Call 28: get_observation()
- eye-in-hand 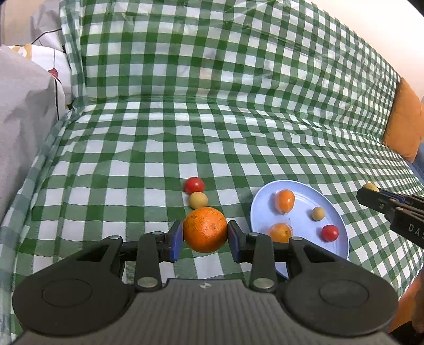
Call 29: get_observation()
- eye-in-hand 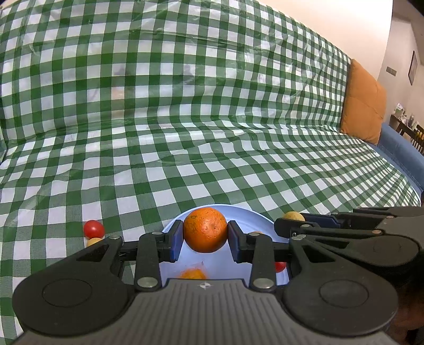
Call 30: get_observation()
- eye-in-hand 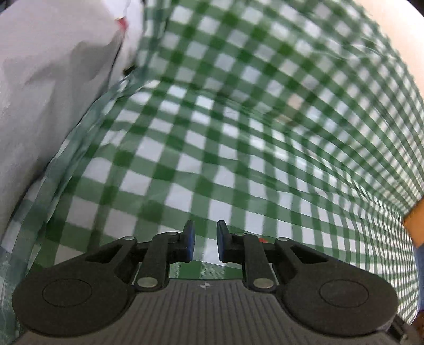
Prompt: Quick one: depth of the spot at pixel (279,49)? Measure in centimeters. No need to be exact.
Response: 32 cm

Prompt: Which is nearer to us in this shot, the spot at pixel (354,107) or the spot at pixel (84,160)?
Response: the spot at pixel (84,160)

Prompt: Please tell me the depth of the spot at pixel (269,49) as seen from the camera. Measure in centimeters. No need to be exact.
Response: 32 cm

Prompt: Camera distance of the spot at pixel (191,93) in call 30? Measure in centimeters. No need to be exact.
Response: 40 cm

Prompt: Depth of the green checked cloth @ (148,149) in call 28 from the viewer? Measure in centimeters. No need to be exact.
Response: 37 cm

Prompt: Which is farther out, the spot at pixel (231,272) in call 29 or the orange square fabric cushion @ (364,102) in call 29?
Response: the orange square fabric cushion @ (364,102) in call 29

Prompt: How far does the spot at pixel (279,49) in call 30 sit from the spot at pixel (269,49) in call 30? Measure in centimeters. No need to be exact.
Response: 2 cm

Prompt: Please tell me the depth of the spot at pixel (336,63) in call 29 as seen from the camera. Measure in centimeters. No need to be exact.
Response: 70 cm

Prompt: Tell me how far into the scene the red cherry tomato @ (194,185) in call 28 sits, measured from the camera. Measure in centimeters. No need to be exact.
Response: 32 cm

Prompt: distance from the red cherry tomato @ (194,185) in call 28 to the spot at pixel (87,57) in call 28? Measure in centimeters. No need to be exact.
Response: 43 cm

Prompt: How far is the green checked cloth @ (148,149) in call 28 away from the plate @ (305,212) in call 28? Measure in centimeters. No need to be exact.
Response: 32 cm

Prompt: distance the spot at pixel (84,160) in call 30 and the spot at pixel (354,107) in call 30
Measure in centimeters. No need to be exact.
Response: 60 cm

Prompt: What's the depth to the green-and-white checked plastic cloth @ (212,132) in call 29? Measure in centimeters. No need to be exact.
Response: 51 cm

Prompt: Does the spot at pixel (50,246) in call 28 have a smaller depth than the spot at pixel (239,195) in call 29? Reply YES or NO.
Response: YES

